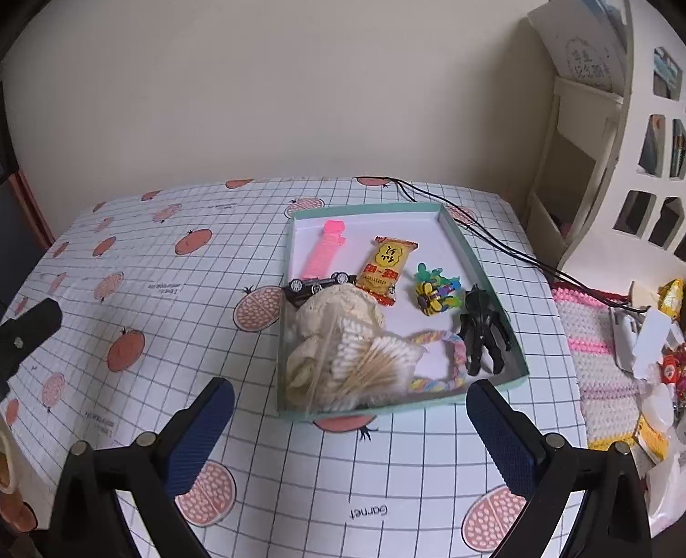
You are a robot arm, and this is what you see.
- the spot at (170, 478) ↔ the black toy car seen at (317, 286) distance: 217 millimetres
- the tablecloth seen at (159, 295) ↔ the pink toy seen at (324, 249) distance: 248 millimetres
- the colourful bee toy seen at (434, 290) ↔ the orange snack packet seen at (385, 268) distance: 62 millimetres
- the spot at (299, 71) ↔ the spot at (392, 140) distance: 237 millimetres
- the spot at (564, 451) ↔ the spot at (412, 507) distance: 177 millimetres
- the spot at (424, 498) ↔ the spot at (320, 81) distance: 640 millimetres
